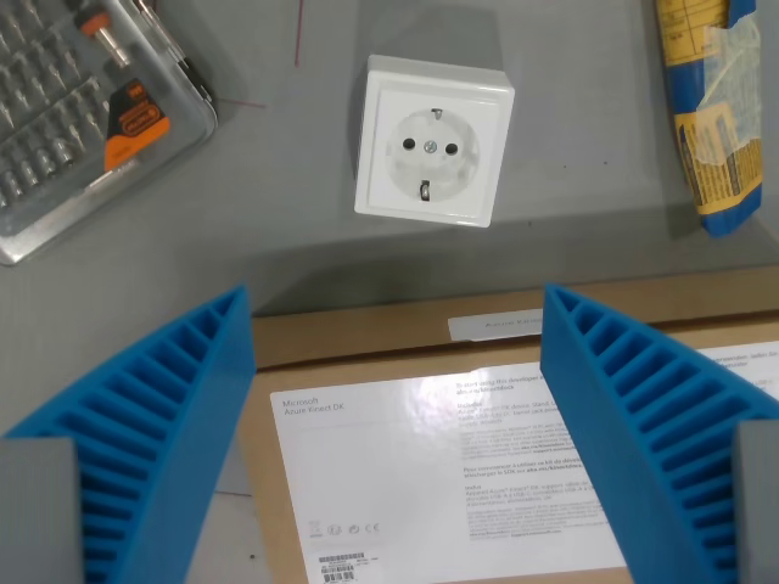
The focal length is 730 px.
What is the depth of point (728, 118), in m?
0.325
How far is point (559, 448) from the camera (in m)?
0.361
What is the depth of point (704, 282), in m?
0.375
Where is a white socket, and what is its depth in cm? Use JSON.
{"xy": [436, 118], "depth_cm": 30.9}
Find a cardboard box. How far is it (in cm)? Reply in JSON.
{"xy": [320, 349], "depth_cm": 35.0}
